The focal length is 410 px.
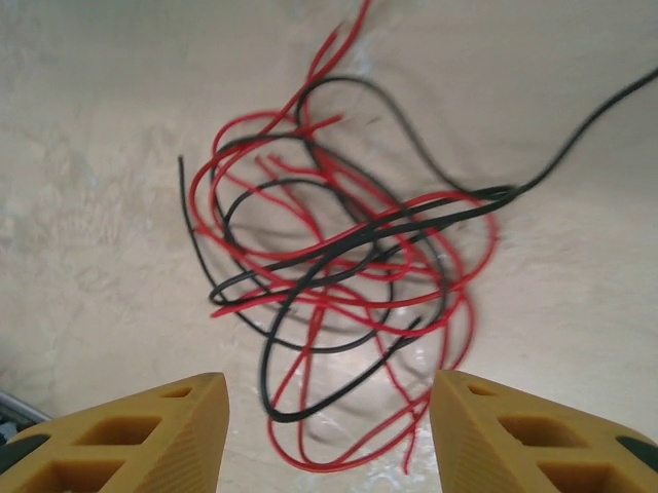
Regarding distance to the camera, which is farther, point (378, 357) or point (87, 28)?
point (87, 28)

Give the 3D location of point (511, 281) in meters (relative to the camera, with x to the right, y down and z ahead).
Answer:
(0.089, 0.018, 0.195)

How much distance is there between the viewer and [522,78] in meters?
0.185

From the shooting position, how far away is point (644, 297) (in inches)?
6.84

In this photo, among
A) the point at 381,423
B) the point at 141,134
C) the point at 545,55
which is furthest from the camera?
the point at 141,134

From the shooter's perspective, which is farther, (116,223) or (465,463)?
(116,223)

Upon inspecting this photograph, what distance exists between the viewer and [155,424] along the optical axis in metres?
0.070

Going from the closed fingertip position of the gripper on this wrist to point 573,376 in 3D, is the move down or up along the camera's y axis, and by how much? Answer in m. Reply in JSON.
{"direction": "down", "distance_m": 0.028}

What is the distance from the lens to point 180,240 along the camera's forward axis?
0.276m

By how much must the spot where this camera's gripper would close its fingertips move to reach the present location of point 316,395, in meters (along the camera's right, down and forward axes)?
(-0.007, 0.058, 0.149)

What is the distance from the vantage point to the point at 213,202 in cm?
24.5

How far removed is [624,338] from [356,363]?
0.425 feet

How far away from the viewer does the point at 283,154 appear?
0.782ft

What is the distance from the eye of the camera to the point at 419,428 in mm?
219

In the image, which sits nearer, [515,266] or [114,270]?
[515,266]

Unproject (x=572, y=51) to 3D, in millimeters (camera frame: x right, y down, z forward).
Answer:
(108, -85, 177)

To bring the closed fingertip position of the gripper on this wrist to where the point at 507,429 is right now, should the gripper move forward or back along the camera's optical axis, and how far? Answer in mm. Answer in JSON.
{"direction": "back", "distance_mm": 24}

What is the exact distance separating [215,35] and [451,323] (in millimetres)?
221

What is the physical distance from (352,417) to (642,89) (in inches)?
8.41

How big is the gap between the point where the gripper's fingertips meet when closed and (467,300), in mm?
128

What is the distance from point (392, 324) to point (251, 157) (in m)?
0.129

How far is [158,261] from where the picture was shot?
28.6 cm

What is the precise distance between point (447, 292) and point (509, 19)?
0.431 feet

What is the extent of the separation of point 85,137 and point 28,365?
0.216 metres

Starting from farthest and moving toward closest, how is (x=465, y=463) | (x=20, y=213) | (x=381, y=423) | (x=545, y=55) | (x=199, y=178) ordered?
(x=20, y=213) > (x=199, y=178) > (x=381, y=423) > (x=545, y=55) > (x=465, y=463)

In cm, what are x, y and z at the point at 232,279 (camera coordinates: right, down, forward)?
(-5.8, 2.2, 25.0)

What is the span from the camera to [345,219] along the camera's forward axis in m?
0.226
